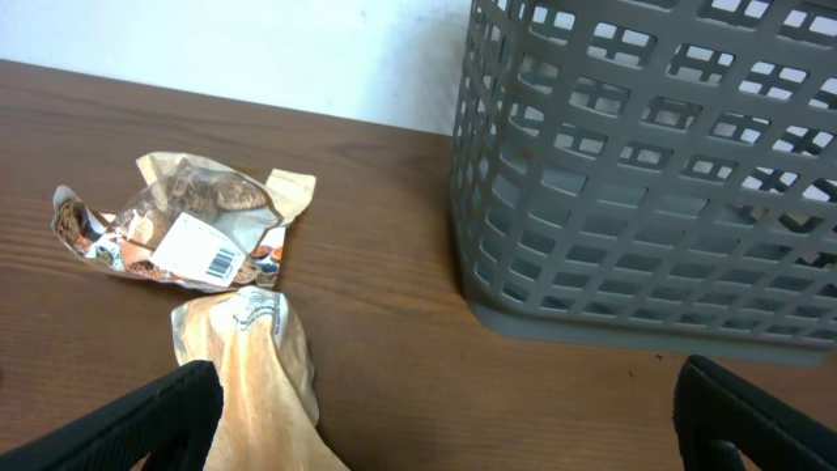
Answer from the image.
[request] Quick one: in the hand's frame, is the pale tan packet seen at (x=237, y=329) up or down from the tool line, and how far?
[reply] 0.067 m down
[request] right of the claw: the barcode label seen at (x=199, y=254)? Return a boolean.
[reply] False
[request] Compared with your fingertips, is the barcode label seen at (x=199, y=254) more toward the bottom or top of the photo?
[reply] Top
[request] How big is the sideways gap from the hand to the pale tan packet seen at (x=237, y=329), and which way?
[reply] 0.094 m to the left
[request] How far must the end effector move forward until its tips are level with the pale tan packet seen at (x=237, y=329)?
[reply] 0.104 m
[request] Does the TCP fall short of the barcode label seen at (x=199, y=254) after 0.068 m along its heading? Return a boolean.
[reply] True
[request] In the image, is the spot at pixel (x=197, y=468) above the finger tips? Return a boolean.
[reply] False
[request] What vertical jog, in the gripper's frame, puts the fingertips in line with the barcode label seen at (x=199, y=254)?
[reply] 0.059 m down
